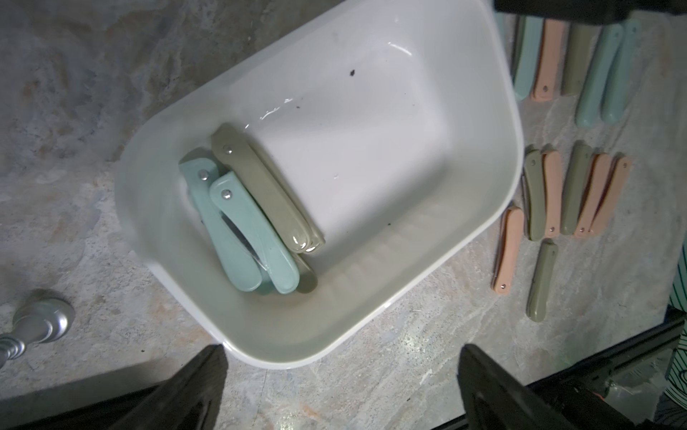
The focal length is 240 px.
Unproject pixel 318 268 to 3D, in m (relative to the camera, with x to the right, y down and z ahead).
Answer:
(-0.018, 0.041, 0.214)

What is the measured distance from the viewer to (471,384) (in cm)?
8.5

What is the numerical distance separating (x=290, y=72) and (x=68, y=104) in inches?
5.52

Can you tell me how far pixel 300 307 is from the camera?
0.641 feet

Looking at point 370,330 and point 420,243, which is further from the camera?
point 370,330

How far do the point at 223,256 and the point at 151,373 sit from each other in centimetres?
11.7

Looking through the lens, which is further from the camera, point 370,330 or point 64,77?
point 370,330

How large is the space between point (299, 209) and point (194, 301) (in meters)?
0.095

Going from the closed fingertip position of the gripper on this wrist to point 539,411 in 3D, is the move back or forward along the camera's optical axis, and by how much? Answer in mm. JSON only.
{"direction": "back", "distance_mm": 33}

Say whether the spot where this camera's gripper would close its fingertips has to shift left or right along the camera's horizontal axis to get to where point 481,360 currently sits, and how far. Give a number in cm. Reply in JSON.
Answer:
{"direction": "right", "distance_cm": 4.8}

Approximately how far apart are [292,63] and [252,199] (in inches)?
3.84

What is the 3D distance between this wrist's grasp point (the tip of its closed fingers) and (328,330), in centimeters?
8.2

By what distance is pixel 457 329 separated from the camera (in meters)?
0.290

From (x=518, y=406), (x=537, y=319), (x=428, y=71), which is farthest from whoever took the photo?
(x=537, y=319)

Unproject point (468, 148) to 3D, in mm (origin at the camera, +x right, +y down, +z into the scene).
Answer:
(122, -63, 228)

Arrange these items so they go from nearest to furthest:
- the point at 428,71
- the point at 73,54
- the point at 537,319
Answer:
the point at 73,54, the point at 428,71, the point at 537,319

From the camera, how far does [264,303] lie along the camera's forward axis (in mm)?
195

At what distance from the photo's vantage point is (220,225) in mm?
177

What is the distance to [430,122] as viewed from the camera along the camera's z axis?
0.722ft

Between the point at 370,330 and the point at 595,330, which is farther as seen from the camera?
the point at 595,330

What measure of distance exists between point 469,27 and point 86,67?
252mm

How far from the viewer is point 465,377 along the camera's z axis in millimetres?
89

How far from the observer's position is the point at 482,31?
6.66 inches

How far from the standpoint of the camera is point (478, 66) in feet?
0.610

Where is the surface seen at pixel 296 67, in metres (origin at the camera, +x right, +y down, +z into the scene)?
(-0.031, -0.105, 0.178)

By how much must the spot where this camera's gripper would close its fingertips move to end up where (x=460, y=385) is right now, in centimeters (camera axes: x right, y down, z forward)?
(4.7, 1.0, -0.2)
